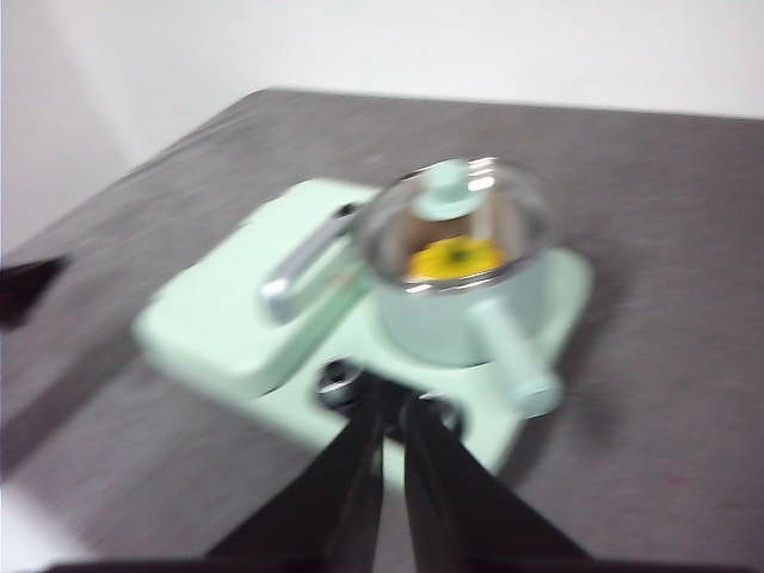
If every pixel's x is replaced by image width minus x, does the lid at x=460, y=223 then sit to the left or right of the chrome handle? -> left
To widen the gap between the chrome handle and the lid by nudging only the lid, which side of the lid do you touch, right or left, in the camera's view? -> left
